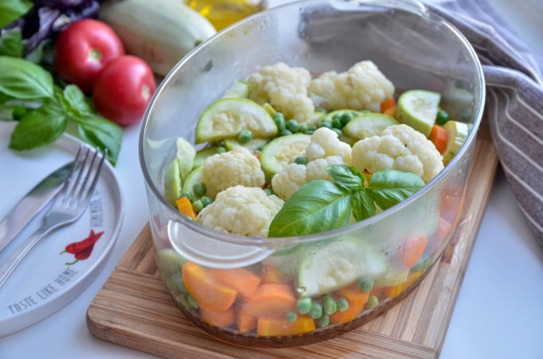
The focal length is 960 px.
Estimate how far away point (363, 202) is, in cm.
60.2
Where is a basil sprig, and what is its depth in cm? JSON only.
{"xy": [341, 200], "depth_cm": 59.6}
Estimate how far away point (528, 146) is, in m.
0.712
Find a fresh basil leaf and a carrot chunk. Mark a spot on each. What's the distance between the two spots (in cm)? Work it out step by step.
Fresh basil leaf: pixel (312, 210), depth: about 58.5 cm
Carrot chunk: pixel (284, 326), depth: about 60.1 cm
Difference in the image plane: about 7.5 cm
Depth difference = 60.1 - 58.5 = 1.6 cm
Total distance = sqrt(difference in the image plane^2 + depth difference^2) = sqrt(7.5^2 + 1.6^2) = 7.7 cm
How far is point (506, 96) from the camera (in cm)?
74.8
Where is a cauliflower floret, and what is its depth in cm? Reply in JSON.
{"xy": [398, 153], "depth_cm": 65.1}
